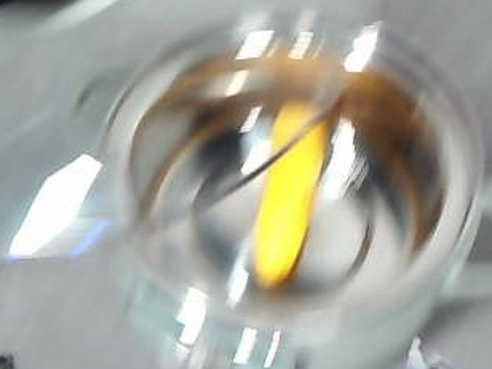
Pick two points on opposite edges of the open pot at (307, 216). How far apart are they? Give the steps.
True span ≈ 24.3 cm
Edge pixels: (131, 298), (447, 84)
Span in pixels = √((447 - 131)² + (298 - 84)²) = 382 px
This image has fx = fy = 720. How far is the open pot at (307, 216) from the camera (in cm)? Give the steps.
Depth = focal length · true span / span in pixels = 720 · 24.3 / 382 = 45.8 cm
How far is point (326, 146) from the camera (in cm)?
53.4
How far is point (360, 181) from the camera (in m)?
0.55
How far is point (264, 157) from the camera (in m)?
0.55
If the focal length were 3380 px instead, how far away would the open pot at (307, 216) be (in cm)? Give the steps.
Depth = focal length · true span / span in pixels = 3380 · 24.3 / 382 = 215.0 cm
